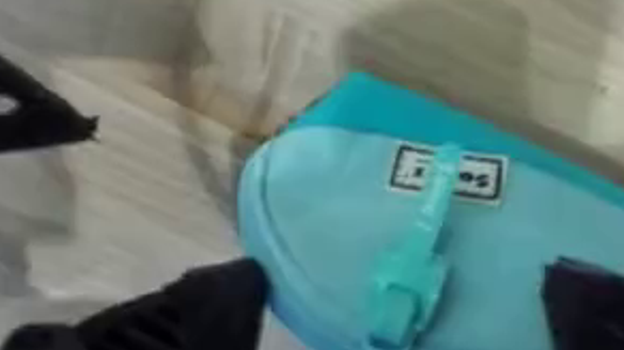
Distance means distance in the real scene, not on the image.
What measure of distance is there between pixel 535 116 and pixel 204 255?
0.13m

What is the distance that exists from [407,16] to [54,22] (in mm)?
120

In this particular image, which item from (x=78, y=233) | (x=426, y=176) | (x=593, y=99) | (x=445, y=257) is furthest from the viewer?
(x=78, y=233)

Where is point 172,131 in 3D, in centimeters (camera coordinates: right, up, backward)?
(-4.9, 1.5, -28.6)

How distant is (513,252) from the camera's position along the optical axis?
8.55 inches

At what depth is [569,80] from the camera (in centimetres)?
25.6

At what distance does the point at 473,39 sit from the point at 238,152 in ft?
0.30

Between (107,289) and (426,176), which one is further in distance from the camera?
(107,289)

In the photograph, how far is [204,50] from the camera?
27.5 centimetres

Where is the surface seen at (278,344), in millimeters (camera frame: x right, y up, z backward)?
(-13, -66, -305)

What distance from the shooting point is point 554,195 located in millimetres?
232

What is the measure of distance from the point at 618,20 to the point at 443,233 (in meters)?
0.10

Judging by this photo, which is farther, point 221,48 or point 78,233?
point 78,233

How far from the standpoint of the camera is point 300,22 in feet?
0.88

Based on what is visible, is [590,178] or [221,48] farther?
[221,48]

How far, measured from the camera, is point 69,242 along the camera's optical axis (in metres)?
0.31

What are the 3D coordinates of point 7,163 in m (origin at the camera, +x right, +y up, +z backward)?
(-0.110, 0.004, -0.301)

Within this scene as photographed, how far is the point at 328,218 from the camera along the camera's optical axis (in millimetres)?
218

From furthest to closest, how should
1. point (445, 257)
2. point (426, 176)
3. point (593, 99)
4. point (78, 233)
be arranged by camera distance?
point (78, 233) → point (593, 99) → point (426, 176) → point (445, 257)

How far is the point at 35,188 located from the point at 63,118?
122 mm

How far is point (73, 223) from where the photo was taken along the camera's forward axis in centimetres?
30.4

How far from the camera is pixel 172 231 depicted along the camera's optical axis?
0.30 meters

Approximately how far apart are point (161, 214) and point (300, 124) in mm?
77
